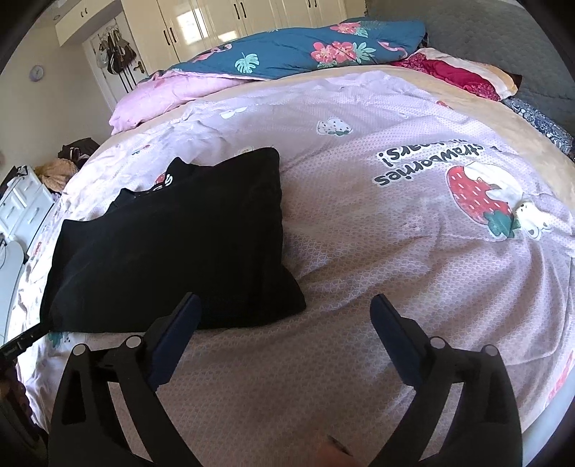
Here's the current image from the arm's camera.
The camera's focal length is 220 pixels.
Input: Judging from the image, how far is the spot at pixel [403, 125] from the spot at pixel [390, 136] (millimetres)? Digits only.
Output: 47
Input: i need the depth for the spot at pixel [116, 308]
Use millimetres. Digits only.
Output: 170
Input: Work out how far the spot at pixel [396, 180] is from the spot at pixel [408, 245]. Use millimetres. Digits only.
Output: 95
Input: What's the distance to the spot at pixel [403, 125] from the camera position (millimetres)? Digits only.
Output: 271
